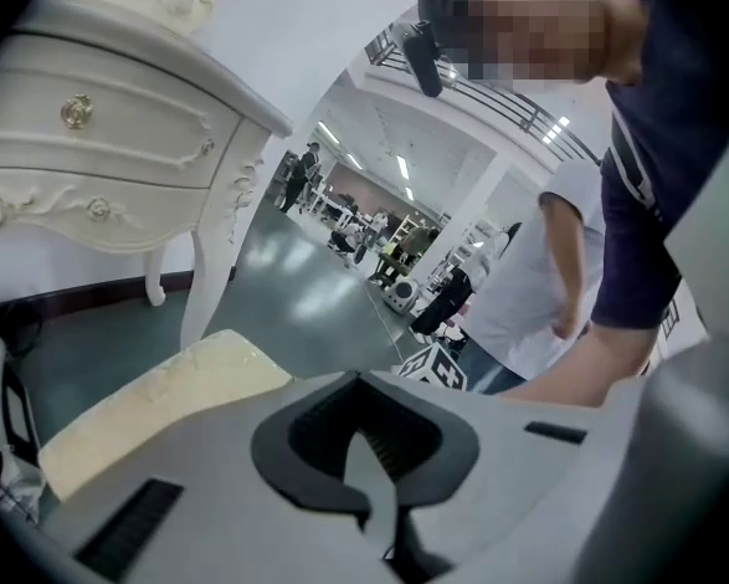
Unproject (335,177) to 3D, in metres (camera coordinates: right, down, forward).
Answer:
(-0.987, -4.042, 5.886)

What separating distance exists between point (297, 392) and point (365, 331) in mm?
1417

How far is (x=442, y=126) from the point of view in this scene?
1961 mm

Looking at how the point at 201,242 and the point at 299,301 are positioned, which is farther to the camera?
the point at 299,301

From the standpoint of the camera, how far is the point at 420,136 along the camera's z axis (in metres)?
2.673

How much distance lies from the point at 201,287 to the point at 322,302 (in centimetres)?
115.6

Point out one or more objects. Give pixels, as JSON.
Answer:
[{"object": "seat", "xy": [148, 396]}]

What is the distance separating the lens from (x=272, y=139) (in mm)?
578

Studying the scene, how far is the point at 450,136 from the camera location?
211.2 cm

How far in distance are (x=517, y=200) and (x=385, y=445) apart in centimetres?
385.8

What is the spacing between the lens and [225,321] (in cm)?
74.0

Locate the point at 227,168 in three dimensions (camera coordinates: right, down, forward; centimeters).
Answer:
(-20.7, -18.6, 21.1)

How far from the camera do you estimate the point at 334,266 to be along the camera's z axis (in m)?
2.357

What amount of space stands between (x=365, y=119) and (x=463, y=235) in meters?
3.296

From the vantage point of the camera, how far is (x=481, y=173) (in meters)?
2.525

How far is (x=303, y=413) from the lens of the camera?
6.6cm

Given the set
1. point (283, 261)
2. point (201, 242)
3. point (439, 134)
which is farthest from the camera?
point (439, 134)

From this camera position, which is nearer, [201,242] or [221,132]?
[221,132]
